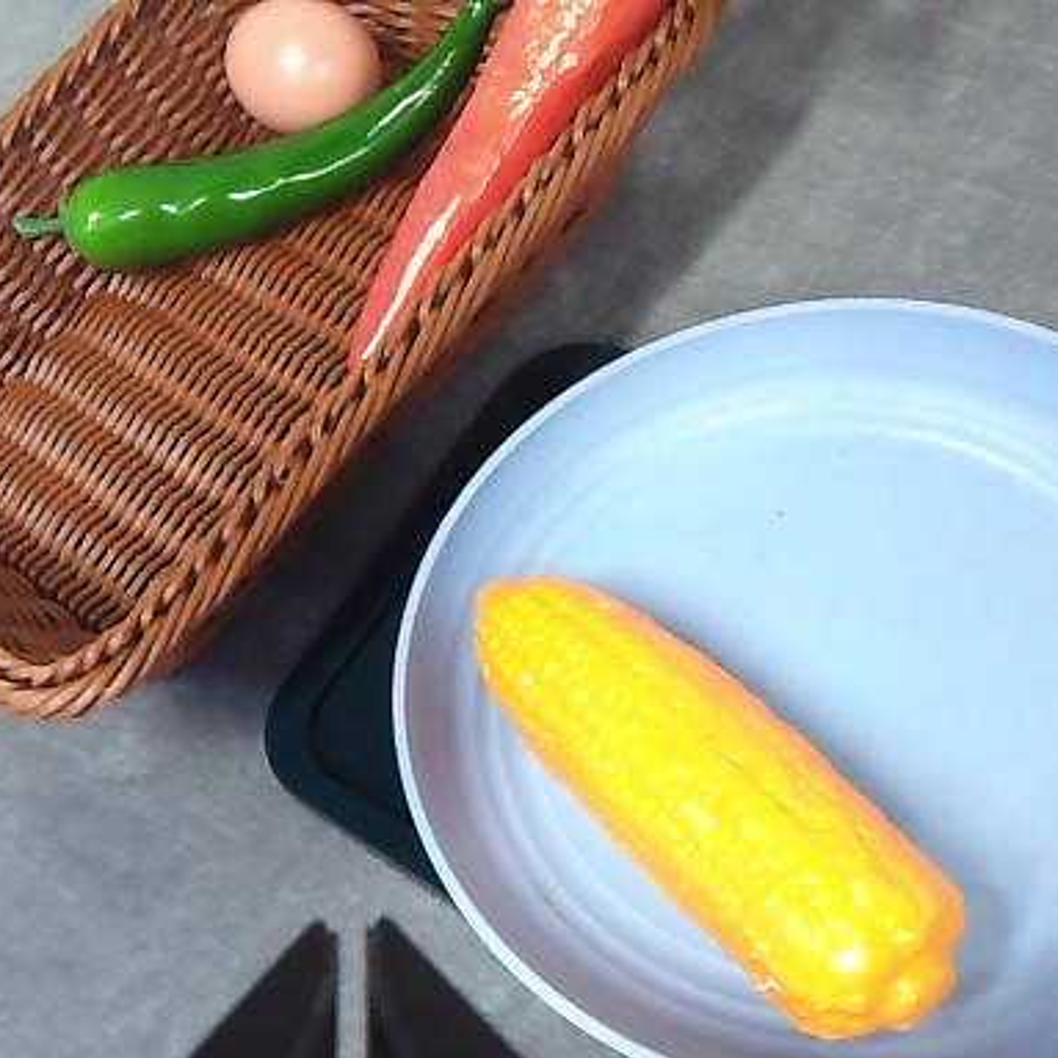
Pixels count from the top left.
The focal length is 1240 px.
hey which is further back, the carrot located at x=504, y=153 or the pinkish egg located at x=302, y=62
the pinkish egg
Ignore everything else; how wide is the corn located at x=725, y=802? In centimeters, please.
approximately 4 centimeters
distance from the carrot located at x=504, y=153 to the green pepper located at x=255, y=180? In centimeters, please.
approximately 9 centimeters
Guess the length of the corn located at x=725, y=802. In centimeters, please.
approximately 14 centimeters
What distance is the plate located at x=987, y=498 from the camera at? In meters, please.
approximately 0.31 meters
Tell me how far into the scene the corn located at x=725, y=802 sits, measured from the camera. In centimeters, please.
approximately 26 centimeters
